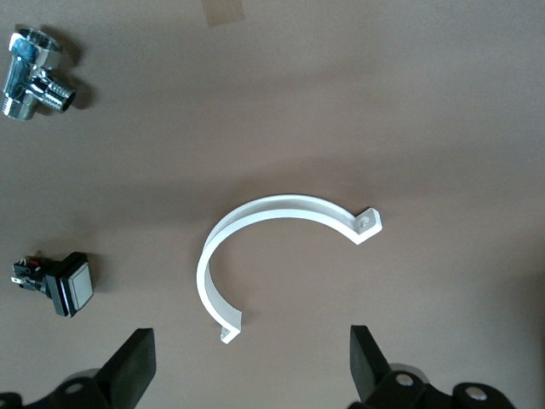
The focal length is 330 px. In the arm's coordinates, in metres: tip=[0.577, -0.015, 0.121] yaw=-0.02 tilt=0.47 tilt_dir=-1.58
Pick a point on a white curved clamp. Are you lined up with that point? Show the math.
White curved clamp: at (273, 209)
Going straight down, the gripper lands at: (260, 214)
Offset right in the image: about 0.010 m
Offset up in the image: about 0.003 m
Image right, in the arm's axes = (cos(yaw), sin(yaw)) = (cos(-0.02), sin(-0.02)) = (1.000, -0.020)
Image up, in the arm's axes = (-sin(yaw), cos(yaw)) = (0.020, 1.000)
Move = offset right * image right + offset up * image up = 0.010 * (1.000, -0.020) + 0.003 * (0.020, 1.000) = (0.010, 0.003) m
New position = tip + move = (0.577, -0.015) + (0.010, 0.003) = (0.587, -0.012) m
Length of the move = sqrt(0.010^2 + 0.003^2) = 0.010 m
Lined up (within 0.02 m)? 0.010 < 0.02, so yes
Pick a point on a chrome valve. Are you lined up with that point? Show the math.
Chrome valve: at (32, 72)
Going straight down, the gripper lands at: (260, 214)
Offset right in the image: about -0.139 m
Offset up in the image: about 0.105 m
Image right, in the arm's axes = (cos(yaw), sin(yaw)) = (cos(-0.02), sin(-0.02)) = (1.000, -0.020)
Image up, in the arm's axes = (-sin(yaw), cos(yaw)) = (0.020, 1.000)
Move = offset right * image right + offset up * image up = -0.139 * (1.000, -0.020) + 0.105 * (0.020, 1.000) = (-0.137, 0.108) m
New position = tip + move = (0.577, -0.015) + (-0.137, 0.108) = (0.440, 0.093) m
Length of the move = sqrt((-0.137)^2 + 0.108^2) = 0.174 m
Lined up (within 0.02 m)? 0.174 >= 0.02, so no
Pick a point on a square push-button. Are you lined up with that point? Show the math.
Square push-button: at (63, 284)
Going straight down, the gripper lands at: (260, 214)
Offset right in the image: about -0.171 m
Offset up in the image: about -0.060 m
Image right, in the arm's axes = (cos(yaw), sin(yaw)) = (cos(-0.02), sin(-0.02)) = (1.000, -0.020)
Image up, in the arm's axes = (-sin(yaw), cos(yaw)) = (0.020, 1.000)
Move = offset right * image right + offset up * image up = -0.171 * (1.000, -0.020) + (-0.060) * (0.020, 1.000) = (-0.172, -0.057) m
New position = tip + move = (0.577, -0.015) + (-0.172, -0.057) = (0.405, -0.072) m
Length of the move = sqrt((-0.172)^2 + (-0.057)^2) = 0.181 m
Lined up (within 0.02 m)? 0.181 >= 0.02, so no
